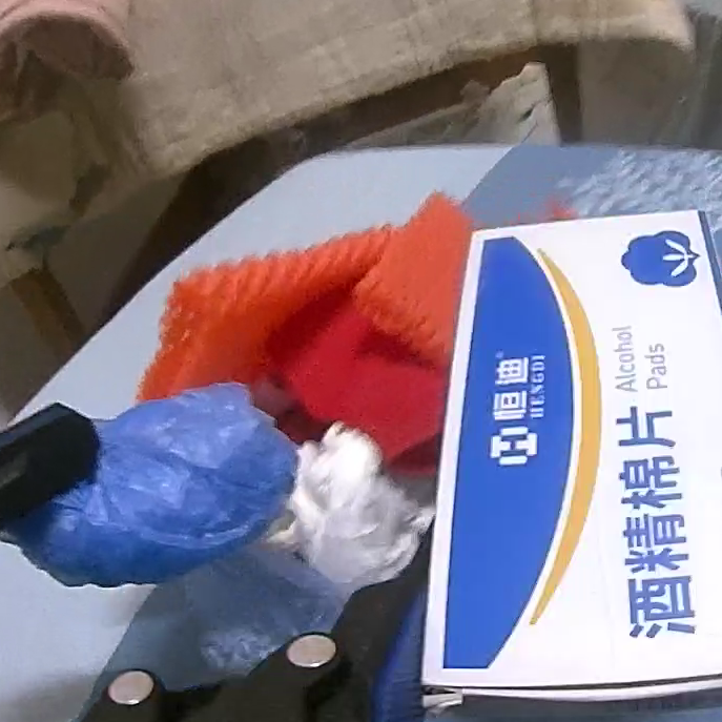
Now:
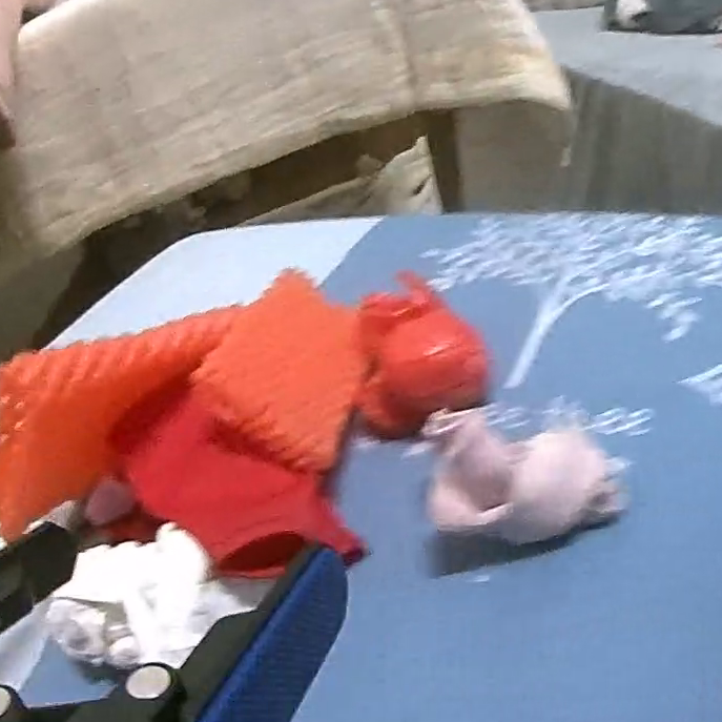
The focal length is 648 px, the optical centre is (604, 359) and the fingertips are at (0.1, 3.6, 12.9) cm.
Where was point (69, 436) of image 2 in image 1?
[237, 344]
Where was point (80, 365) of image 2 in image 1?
[256, 278]
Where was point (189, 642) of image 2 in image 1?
[356, 534]
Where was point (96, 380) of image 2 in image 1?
[269, 292]
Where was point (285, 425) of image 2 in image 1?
[441, 335]
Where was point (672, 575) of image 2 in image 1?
out of view
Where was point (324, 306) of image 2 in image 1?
[472, 228]
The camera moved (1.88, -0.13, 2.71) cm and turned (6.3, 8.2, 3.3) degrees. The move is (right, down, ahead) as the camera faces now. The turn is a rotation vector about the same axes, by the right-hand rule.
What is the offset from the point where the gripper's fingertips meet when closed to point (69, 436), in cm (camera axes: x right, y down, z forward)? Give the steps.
Match in image 1: (237, 344)
Lens distortion: too large to triangulate
Estimated depth ≈ 17.1 cm
Right of the camera ≈ -19.2 cm
Down from the camera ≈ 2.8 cm
From the fingertips = (right, down, depth) - fingertips = (-19.2, 2.8, 17.1) - (0.1, 3.6, 12.9) = (-19.3, -0.8, 4.2) cm
Between the fingers? no
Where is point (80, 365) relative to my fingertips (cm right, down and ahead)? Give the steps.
Match in image 1: (256, 278)
Lens distortion: too large to triangulate
Estimated depth ≈ 16.5 cm
Right of the camera ≈ -17.7 cm
Down from the camera ≈ 0.2 cm
From the fingertips = (right, down, depth) - fingertips = (-17.7, 0.2, 16.5) - (0.1, 3.6, 12.9) = (-17.8, -3.4, 3.6) cm
Between the fingers? no
